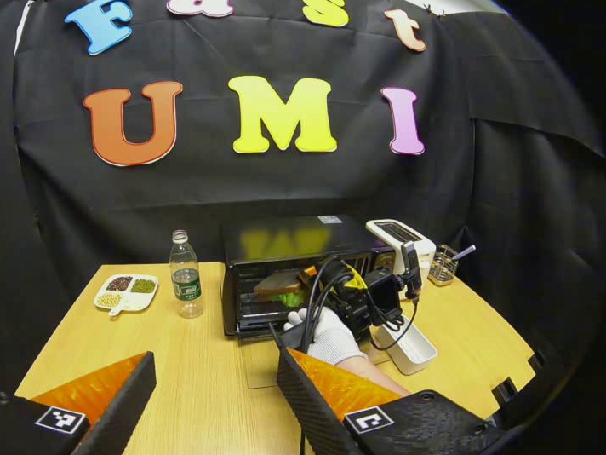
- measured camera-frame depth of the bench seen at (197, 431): 258 millimetres.
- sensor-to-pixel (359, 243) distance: 519 millimetres.
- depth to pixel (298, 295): 524 millimetres.
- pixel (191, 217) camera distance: 758 millimetres.
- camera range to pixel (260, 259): 428 millimetres.
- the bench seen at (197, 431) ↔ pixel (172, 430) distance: 38 millimetres.
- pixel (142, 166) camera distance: 668 millimetres.
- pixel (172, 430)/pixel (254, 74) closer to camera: Pixel (172, 430).
